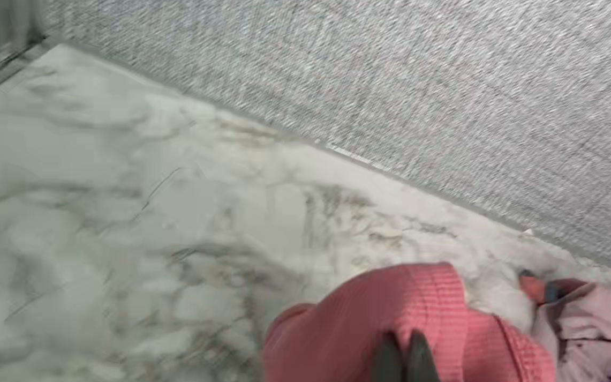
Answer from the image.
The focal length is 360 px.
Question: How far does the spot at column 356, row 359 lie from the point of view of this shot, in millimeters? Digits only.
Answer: 99

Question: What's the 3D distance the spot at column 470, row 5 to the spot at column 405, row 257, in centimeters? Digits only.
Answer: 32

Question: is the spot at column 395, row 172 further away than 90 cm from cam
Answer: No.

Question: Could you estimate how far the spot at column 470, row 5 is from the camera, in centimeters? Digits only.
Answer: 40

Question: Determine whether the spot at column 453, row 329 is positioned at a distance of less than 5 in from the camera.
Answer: Yes.

